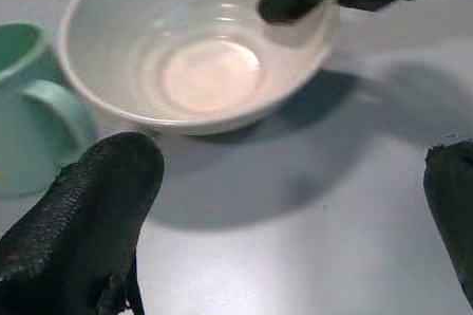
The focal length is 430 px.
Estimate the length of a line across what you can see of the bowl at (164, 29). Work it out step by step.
True span: about 16.7 cm
Edge pixels: (62, 19), (330, 47)
Apparent span = sqrt((330 - 62)^2 + (47 - 19)^2) = 269 px
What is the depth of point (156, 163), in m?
0.097
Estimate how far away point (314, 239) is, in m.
0.226
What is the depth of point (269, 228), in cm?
23.4
